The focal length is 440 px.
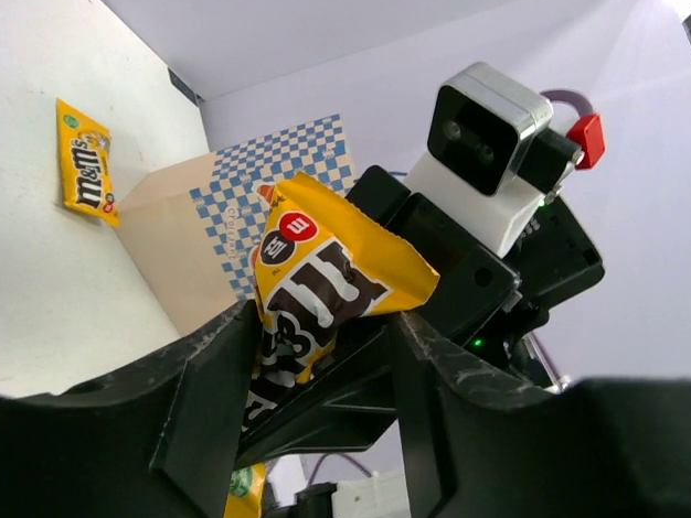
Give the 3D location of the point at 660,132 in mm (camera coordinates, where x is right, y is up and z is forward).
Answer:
(612, 245, 847)

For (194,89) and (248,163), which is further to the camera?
(194,89)

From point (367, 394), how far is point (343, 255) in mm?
66

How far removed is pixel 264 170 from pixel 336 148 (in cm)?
8.0

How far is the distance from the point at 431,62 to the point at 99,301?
78.2 cm

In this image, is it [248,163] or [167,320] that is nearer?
[248,163]

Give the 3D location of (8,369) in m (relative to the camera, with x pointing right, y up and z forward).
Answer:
(-0.252, -0.083, 0.313)

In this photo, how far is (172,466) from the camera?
0.245ft

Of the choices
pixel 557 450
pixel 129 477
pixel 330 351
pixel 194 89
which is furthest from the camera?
pixel 194 89

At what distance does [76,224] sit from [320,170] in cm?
25.6

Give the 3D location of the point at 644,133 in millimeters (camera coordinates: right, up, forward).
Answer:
(583, 244, 851)

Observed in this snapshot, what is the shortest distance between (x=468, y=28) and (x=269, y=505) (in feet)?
3.20

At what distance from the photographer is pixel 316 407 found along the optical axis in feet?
0.50

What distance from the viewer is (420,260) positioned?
138 millimetres

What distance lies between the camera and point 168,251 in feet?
1.63

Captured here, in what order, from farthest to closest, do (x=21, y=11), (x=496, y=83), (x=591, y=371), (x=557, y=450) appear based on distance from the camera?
(x=591, y=371) > (x=21, y=11) > (x=496, y=83) > (x=557, y=450)

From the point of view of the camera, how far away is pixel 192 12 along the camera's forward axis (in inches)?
27.04

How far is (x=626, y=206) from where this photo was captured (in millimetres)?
847

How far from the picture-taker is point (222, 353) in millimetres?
105

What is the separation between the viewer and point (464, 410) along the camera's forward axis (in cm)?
6.0

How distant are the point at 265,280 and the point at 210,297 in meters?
0.42

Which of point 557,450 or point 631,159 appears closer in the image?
point 557,450

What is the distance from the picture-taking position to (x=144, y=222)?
0.48 meters
